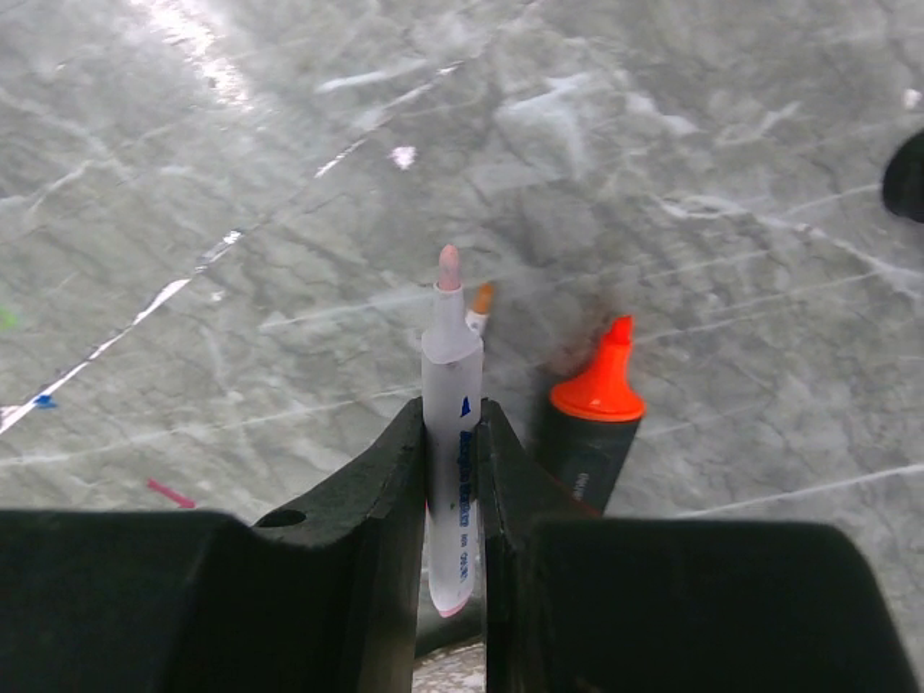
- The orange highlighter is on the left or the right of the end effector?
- right
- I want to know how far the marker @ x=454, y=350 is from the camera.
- 11.6 centimetres
